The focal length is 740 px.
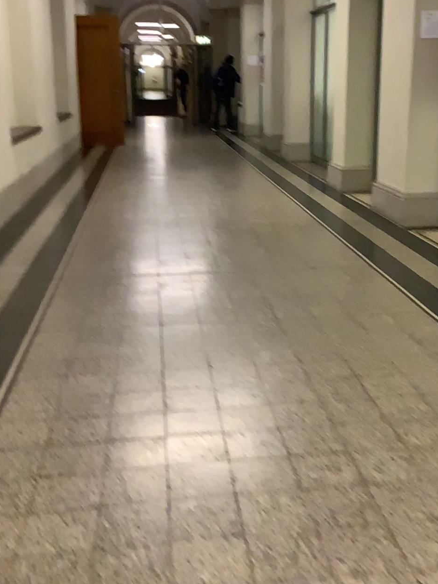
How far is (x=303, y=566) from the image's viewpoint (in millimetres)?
1946

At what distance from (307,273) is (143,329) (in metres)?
1.35

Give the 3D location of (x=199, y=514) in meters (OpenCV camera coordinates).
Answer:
(-0.05, 0.63, 2.18)

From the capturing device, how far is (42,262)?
498 cm

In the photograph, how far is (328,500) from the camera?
223cm

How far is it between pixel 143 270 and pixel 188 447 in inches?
91.8

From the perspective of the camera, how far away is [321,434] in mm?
2635

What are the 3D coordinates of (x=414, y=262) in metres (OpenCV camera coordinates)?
(1.30, -0.19, 4.84)

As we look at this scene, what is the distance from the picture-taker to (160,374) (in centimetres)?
318

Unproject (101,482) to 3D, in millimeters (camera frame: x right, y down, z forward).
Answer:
(-359, 583, 2357)

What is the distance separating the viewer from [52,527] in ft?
7.01

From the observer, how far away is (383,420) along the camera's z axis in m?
2.72

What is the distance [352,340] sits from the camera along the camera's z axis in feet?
11.6

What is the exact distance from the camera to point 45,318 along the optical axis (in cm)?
391
